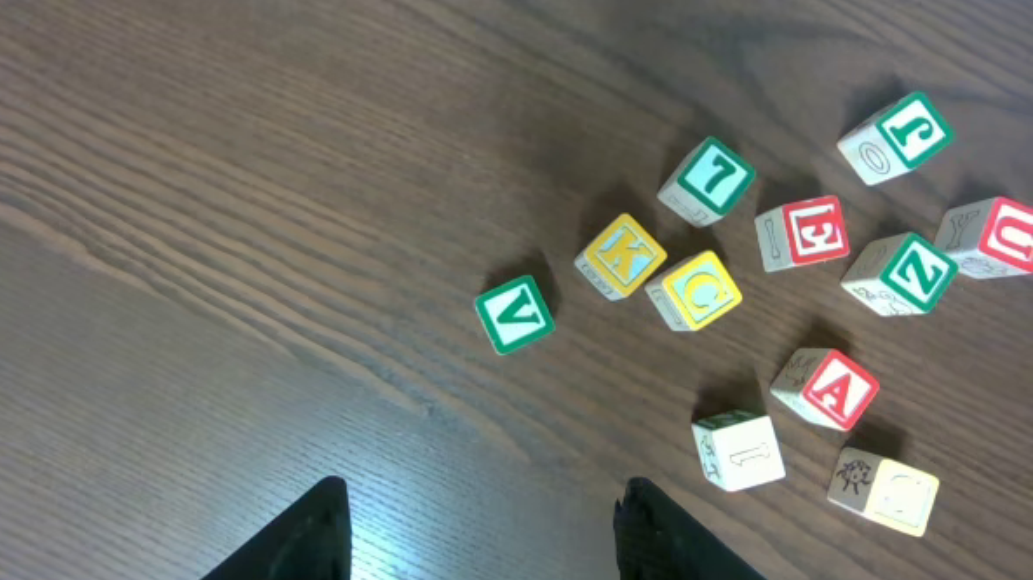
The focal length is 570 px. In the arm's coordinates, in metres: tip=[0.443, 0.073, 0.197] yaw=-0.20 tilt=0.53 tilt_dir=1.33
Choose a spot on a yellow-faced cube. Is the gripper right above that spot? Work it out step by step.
Yellow-faced cube: at (621, 258)
Going straight down, the gripper lands at: (467, 405)
Gap right in the image ≈ 0.072 m
Gap up in the image ≈ 0.073 m
Image right, in the arm's axes = (cos(yaw), sin(yaw)) = (cos(-0.20), sin(-0.20)) = (0.980, -0.199)
Image up, in the arm's axes = (-sin(yaw), cos(yaw)) = (0.199, 0.980)
Move = gap right · image right + gap up · image up = 0.072 · (0.980, -0.199) + 0.073 · (0.199, 0.980) = (0.085, 0.057) m
Goal = tip + move = (0.443, 0.073) + (0.085, 0.057) = (0.528, 0.130) m
Distance to move = √(0.085² + 0.057²) = 0.102 m
Lined up (within 0.02 m)? 0.102 ≥ 0.02, so no
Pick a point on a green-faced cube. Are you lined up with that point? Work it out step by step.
Green-faced cube: at (899, 276)
Going straight down, the gripper lands at: (467, 405)
Gap right in the image ≈ 0.208 m
Gap up in the image ≈ 0.067 m
Image right, in the arm's axes = (cos(yaw), sin(yaw)) = (cos(-0.20), sin(-0.20)) = (0.980, -0.199)
Image up, in the arm's axes = (-sin(yaw), cos(yaw)) = (0.199, 0.980)
Move = gap right · image right + gap up · image up = 0.208 · (0.980, -0.199) + 0.067 · (0.199, 0.980) = (0.217, 0.024) m
Goal = tip + move = (0.443, 0.073) + (0.217, 0.024) = (0.660, 0.097) m
Distance to move = √(0.217² + 0.024²) = 0.218 m
Lined up (within 0.02 m)? 0.218 ≥ 0.02, so no
